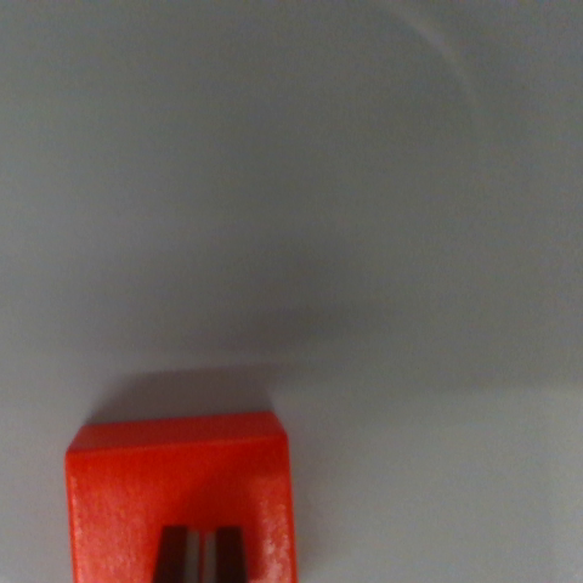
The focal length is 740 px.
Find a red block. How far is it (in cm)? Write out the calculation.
Pixel: (180, 492)
Opposite edges: (68, 508), (291, 496)
Span in pixels = sqrt((291 - 68)^2 + (508 - 496)^2) = 223 px
Real span: about 4.5 cm
Depth = focal length * real span / span in pixels = 740 * 4.5 / 223 = 14.9 cm
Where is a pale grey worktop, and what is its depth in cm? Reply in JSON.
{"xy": [199, 182], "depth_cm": 16.4}
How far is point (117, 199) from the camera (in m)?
0.164
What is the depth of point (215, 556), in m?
0.131
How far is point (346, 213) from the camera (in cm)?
16.6
